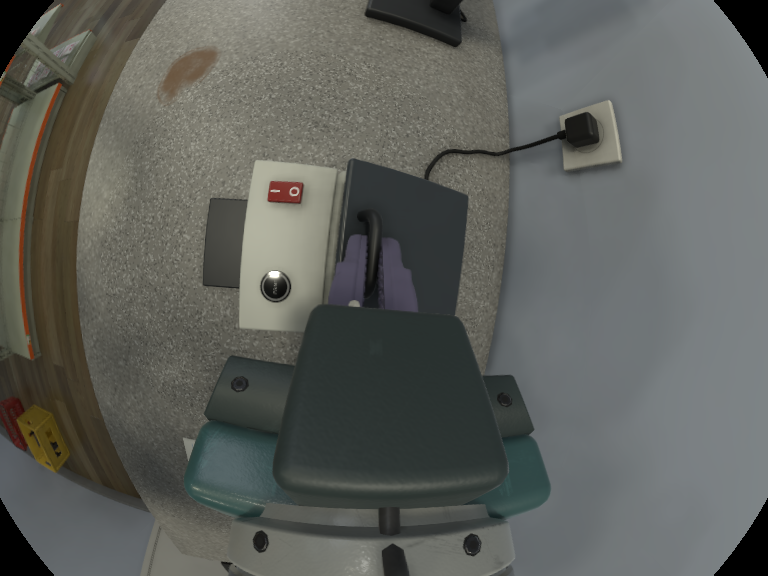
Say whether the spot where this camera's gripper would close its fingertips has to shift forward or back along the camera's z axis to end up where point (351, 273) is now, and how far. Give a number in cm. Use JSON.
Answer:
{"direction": "back", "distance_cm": 4.6}

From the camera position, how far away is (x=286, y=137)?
25.1cm

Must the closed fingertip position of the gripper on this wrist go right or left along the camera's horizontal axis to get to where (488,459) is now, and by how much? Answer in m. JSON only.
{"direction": "right", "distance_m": 0.021}

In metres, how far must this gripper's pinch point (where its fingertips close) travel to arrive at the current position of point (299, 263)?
0.061

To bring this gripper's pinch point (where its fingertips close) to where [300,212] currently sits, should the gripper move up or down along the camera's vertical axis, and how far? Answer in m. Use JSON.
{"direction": "up", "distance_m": 0.031}

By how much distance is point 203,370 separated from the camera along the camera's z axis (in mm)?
255

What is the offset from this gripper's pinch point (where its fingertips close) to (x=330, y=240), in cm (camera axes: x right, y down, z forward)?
(-3.4, -1.1, 2.9)

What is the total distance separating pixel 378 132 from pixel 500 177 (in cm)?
19.6

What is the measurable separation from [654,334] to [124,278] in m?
0.573

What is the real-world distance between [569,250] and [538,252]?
0.051 meters

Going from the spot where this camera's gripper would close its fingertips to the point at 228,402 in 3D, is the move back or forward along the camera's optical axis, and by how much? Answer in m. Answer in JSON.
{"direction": "back", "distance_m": 0.117}

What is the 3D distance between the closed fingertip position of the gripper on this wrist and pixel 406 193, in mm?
53

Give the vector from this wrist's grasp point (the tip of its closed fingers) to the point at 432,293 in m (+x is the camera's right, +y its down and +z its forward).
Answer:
(0.046, 0.030, 0.044)

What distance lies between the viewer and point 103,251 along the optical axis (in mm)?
190

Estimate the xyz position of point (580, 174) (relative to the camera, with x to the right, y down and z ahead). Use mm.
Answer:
(239, -138, 238)

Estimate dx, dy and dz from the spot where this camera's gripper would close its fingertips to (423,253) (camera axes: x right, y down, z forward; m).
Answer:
(0.037, -0.001, 0.034)

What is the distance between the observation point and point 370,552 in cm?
2.2

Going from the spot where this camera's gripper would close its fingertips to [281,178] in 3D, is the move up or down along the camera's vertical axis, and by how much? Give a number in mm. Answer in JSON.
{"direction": "up", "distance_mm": 56}

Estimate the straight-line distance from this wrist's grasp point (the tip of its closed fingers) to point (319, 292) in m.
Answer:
0.059

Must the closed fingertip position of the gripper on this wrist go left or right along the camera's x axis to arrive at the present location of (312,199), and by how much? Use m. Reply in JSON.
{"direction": "left", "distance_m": 0.046}
